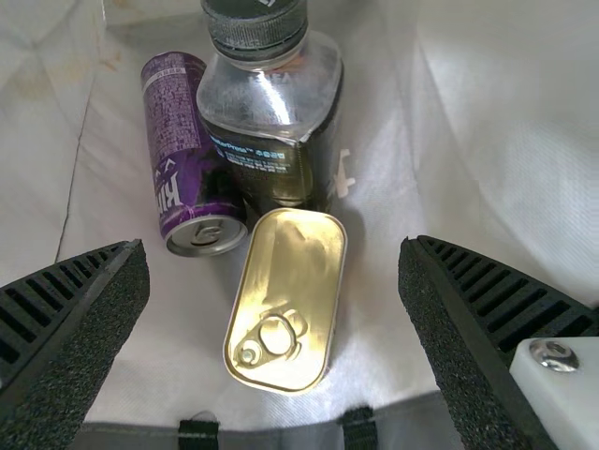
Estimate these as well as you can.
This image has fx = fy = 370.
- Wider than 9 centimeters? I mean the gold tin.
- no
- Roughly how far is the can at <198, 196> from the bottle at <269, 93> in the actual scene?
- The estimated distance from the bottle at <269, 93> to the can at <198, 196> is 9.5 centimeters.
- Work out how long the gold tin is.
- A ruler laid along the gold tin would read about 9.6 centimeters.
